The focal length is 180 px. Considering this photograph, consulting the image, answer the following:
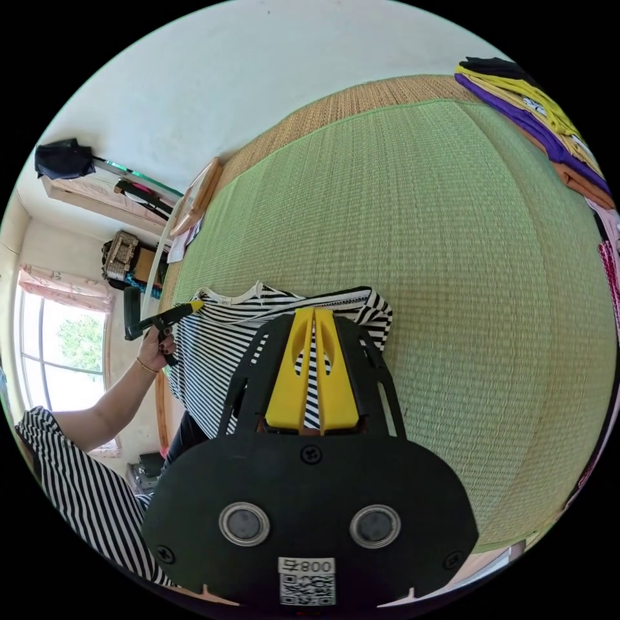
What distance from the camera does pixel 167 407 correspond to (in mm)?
2531

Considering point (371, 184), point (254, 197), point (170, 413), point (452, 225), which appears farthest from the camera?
point (170, 413)

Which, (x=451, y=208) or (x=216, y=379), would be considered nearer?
(x=451, y=208)

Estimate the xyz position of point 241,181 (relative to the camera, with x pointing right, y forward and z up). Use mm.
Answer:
(-258, 519, 480)

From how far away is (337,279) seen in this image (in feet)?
0.823

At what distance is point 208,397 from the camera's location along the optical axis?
38.0 cm

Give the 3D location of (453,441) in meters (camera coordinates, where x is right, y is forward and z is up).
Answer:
(0.150, 0.130, -0.135)

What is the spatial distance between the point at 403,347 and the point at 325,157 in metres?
0.412

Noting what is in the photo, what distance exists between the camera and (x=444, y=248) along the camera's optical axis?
0.174 metres

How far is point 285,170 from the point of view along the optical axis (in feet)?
1.250

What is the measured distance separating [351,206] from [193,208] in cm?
80.2

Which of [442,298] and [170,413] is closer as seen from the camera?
[442,298]

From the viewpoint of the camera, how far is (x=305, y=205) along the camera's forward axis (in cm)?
31.6

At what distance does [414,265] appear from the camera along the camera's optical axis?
0.635 ft

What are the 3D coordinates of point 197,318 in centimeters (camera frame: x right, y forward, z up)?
(-35.6, 49.1, -0.9)

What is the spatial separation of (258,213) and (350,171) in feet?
0.821

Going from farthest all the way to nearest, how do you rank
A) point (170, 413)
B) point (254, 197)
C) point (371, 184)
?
point (170, 413) > point (254, 197) > point (371, 184)

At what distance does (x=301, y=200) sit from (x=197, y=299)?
0.418 metres

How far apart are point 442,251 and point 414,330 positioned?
0.333 feet

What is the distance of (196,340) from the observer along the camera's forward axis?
0.465m

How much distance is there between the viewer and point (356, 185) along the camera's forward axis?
259mm

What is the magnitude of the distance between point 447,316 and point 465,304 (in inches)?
1.00
